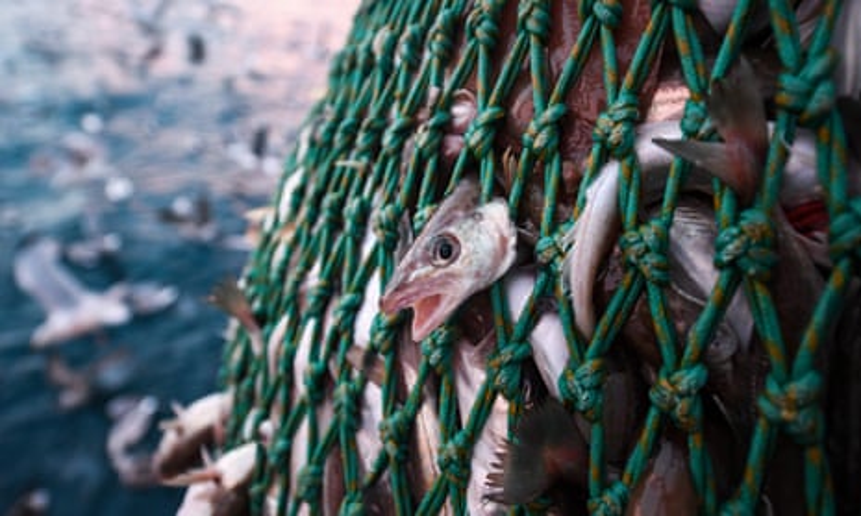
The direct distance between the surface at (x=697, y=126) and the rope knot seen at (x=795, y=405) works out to 0.150 m.
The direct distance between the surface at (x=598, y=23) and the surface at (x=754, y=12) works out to 0.091 m.
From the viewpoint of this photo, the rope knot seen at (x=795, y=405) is 0.440 m away.
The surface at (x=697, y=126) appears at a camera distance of 0.478 m.
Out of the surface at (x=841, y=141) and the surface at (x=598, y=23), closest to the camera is the surface at (x=841, y=141).
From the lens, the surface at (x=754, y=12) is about 0.474 m away.
